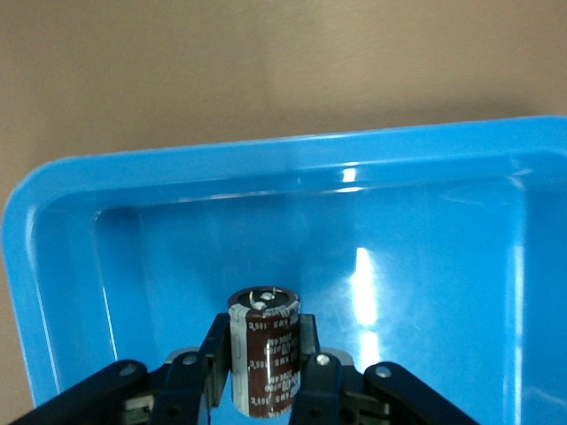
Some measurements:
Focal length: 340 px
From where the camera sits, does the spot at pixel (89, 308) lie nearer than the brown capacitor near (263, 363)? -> No
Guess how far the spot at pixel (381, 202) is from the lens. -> Approximately 16.9cm
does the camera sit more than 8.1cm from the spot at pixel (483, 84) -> Yes
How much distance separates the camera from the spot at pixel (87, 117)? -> Approximately 16.8cm
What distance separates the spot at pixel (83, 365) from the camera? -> Approximately 16.8cm
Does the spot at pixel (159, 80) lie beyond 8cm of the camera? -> Yes
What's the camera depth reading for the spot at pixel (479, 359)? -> Approximately 18.2cm
